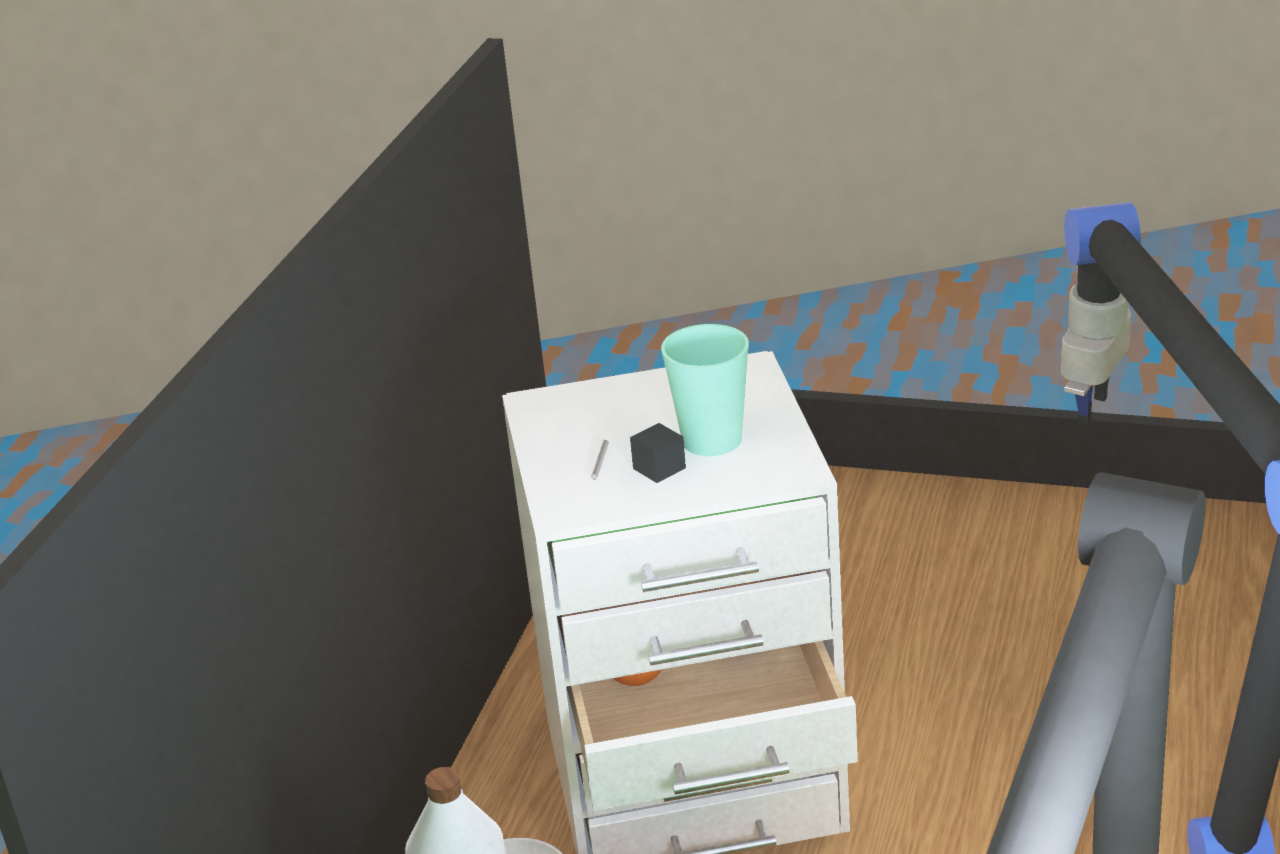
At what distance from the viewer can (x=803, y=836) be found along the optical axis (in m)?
2.068

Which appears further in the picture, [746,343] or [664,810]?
[664,810]

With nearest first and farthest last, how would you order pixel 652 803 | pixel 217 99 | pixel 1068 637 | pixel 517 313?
pixel 1068 637 < pixel 652 803 < pixel 517 313 < pixel 217 99

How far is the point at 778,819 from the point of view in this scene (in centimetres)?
204.9

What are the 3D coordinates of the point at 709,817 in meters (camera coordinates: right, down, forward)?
(0.071, 0.397, 2.031)

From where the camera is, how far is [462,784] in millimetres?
2204

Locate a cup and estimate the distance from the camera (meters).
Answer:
(708, 385), 1.868 meters

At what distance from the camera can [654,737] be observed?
6.092 ft

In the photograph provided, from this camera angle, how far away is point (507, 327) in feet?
8.553

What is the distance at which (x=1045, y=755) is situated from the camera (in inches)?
51.49

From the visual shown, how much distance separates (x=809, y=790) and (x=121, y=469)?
0.771 meters

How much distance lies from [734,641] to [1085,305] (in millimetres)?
526

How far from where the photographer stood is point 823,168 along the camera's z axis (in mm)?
4847

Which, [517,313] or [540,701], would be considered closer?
[540,701]

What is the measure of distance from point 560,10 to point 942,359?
3.918 feet

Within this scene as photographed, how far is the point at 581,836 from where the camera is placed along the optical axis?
2.029 metres

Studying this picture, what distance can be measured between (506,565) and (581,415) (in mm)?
709

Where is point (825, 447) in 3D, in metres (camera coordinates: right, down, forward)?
(0.248, 0.027, 2.672)
